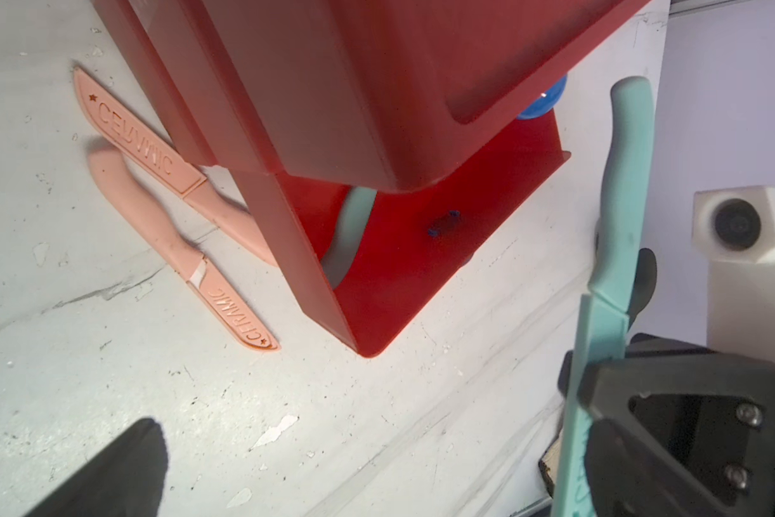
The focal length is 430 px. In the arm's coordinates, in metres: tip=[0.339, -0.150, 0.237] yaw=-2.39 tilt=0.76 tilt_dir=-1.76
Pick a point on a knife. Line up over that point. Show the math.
Knife: at (139, 208)
Going straight down, the gripper lands at: (170, 272)
Offset right in the image ≈ -0.017 m
Offset up in the image ≈ 0.039 m
Image right, in the arm's axes = (cos(yaw), sin(yaw)) = (cos(-2.39), sin(-2.39)) = (-0.731, -0.683)
Image up, in the arm's axes = (-sin(yaw), cos(yaw)) = (0.683, -0.731)
Move = offset right · image right + offset up · image up = -0.017 · (-0.731, -0.683) + 0.039 · (0.683, -0.731) = (0.039, -0.017) m
Target = tip + move = (0.339, -0.150) + (0.039, -0.017) = (0.378, -0.167) m
Length of the move = √(0.039² + (-0.017)²) = 0.043 m
Lined up before moving (within 0.02 m)? 0.043 ≥ 0.02, so no
